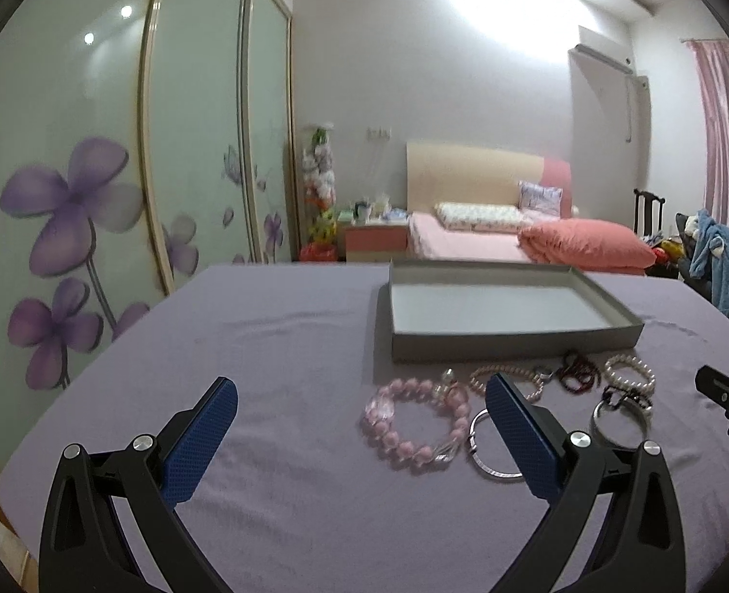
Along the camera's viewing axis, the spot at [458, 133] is 200.8 cm out.
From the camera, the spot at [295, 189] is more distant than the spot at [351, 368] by 189.7 cm.
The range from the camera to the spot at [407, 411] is 22.6 cm.
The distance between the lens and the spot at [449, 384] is 25.0 cm.
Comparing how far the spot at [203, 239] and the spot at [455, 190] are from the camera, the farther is the spot at [455, 190].
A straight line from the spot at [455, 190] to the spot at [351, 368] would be 218.1 cm long.
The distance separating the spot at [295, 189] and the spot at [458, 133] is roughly 135.4 cm.
